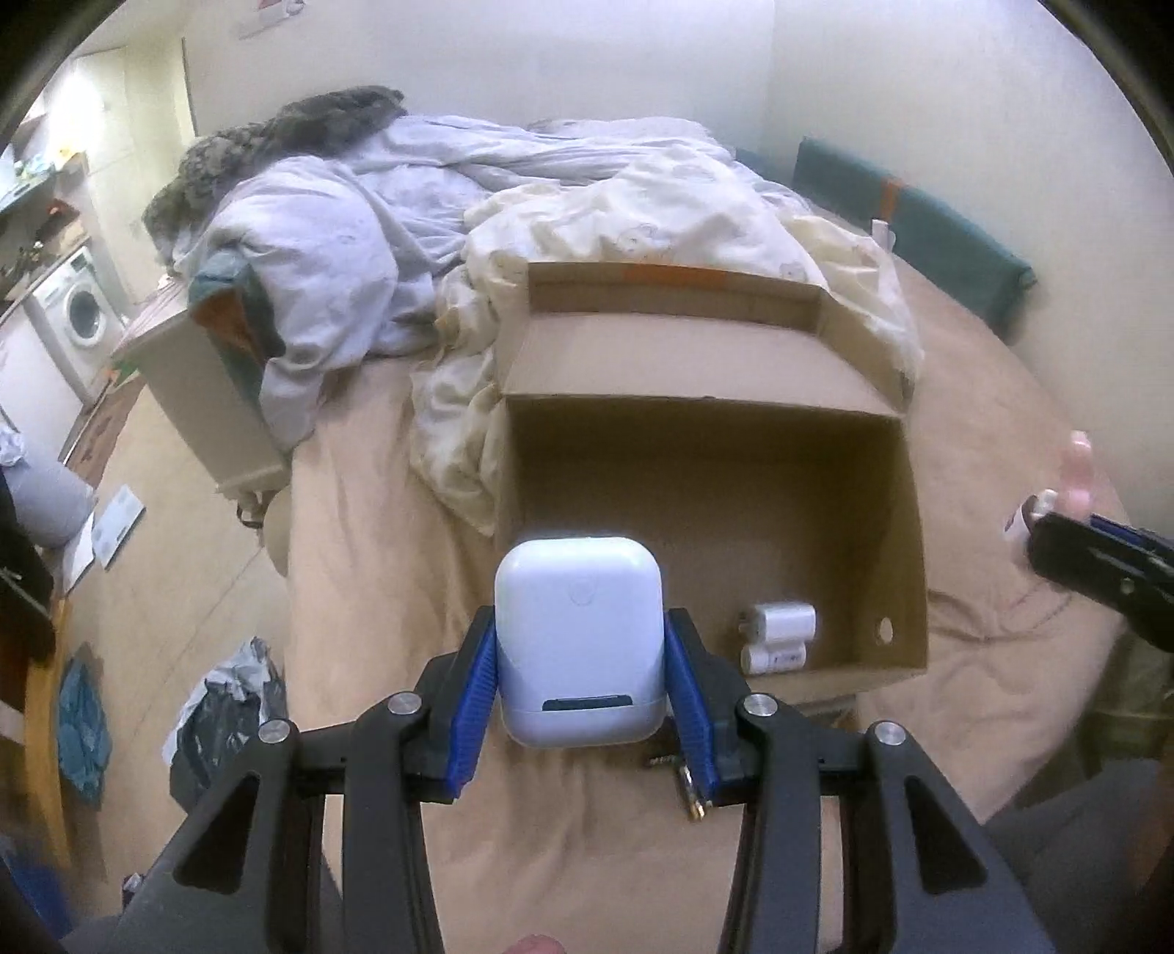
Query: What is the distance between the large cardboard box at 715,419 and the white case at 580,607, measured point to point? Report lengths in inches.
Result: Estimated: 8.4 inches.
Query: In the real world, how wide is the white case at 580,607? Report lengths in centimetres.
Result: I'd put it at 3.9 centimetres.
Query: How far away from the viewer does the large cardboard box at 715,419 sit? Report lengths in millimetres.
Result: I'd say 281 millimetres.
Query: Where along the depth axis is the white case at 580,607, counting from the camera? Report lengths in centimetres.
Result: 10.3 centimetres from the camera.
